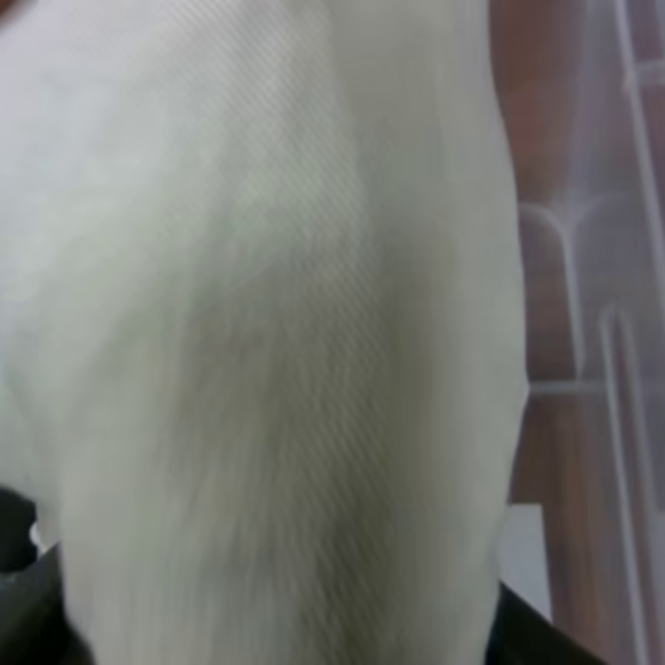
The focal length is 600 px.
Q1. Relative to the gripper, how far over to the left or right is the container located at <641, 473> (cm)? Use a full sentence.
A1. Taken left-right from the claw, the container located at <641, 473> is located 12.0 cm to the right.

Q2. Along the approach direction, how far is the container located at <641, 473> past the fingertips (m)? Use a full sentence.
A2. Ignoring sideways offset, the container located at <641, 473> is ahead of the fingertips along the approach axis by 0.085 m.

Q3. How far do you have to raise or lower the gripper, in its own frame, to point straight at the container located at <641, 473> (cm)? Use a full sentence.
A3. The up/down offset of the container located at <641, 473> from the tool axis, in the gripper's frame, is 5.1 cm down.

